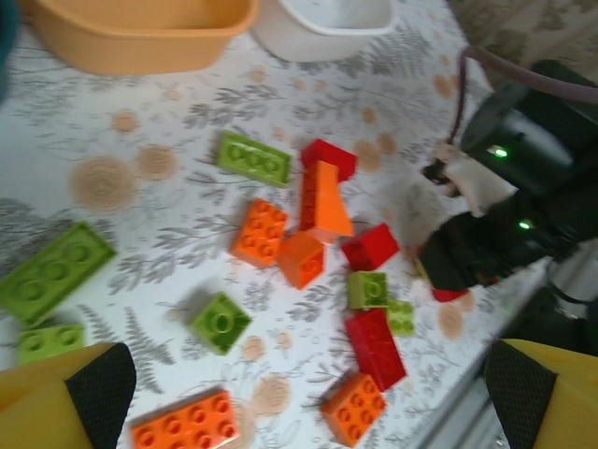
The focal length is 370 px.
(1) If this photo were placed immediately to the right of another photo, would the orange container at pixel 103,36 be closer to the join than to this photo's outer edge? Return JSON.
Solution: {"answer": "yes"}
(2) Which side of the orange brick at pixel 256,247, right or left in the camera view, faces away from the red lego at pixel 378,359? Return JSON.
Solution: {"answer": "left"}
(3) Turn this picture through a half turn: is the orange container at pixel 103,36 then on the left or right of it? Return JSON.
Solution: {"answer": "right"}
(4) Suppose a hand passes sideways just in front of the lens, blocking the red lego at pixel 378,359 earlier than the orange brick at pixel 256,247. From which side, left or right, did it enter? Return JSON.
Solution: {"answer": "right"}
